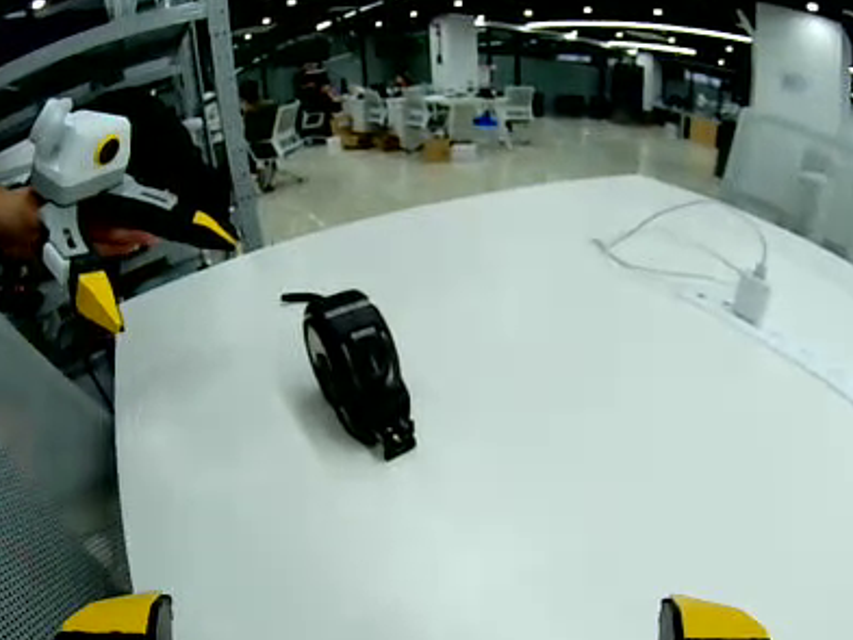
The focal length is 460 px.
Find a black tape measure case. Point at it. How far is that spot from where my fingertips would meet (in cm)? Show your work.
Where the fingertips would meet: at (429, 582), depth ≈ 12.5 cm
Black tape measure case: at (350, 343), depth ≈ 27.6 cm
Ahead = object depth - fingertip depth = 27.6 - 12.5 = 15.1 cm
Right of the fingertips ≈ -4.3 cm
Down from the fingertips ≈ -7.9 cm
Distance = √(ahead² + right² + down²) = √(15.1² + (-4.3)² + (-7.9)²) = 17.6 cm
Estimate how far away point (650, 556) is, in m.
0.221
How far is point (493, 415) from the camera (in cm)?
32.1
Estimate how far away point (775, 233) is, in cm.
68.7
